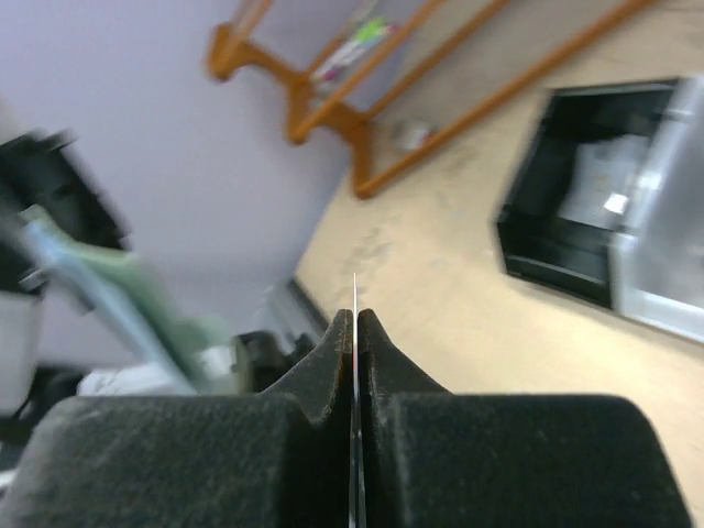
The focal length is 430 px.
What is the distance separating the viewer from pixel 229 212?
2.670ft

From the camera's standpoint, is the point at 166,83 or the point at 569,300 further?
the point at 166,83

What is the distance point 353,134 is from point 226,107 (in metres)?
0.223

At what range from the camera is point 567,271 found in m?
0.381

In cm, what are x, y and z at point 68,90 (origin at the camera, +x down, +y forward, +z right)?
(-26.4, 62.8, -42.8)

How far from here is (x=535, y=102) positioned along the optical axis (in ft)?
1.709

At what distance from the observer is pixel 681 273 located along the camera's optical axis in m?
0.345

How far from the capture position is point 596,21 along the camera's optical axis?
45.8cm

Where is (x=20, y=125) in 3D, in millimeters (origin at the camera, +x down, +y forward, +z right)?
(-208, 616, -490)

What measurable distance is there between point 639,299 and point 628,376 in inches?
2.89

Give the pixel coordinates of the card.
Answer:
(354, 288)

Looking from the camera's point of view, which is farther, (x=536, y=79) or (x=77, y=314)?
(x=77, y=314)

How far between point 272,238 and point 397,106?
351mm

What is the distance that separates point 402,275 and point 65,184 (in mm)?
422

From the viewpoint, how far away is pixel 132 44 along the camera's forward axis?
2.101 feet

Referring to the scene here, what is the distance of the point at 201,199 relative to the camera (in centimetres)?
78.1

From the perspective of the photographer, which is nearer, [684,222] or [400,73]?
[684,222]

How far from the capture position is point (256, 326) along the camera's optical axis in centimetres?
93.0
